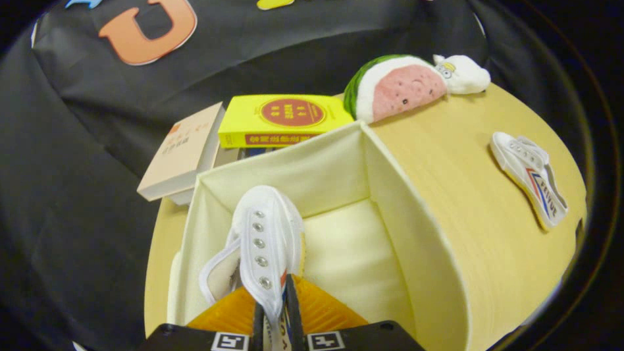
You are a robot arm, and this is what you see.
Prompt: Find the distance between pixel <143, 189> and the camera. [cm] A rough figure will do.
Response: 32 cm

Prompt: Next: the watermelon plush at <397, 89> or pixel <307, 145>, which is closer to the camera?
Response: pixel <307, 145>

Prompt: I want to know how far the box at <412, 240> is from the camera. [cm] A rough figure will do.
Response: 17 cm

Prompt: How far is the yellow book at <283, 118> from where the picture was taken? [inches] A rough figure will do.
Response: 16 in

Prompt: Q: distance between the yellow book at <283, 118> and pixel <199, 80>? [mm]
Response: 386 mm

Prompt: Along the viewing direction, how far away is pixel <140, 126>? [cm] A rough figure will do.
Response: 55 cm

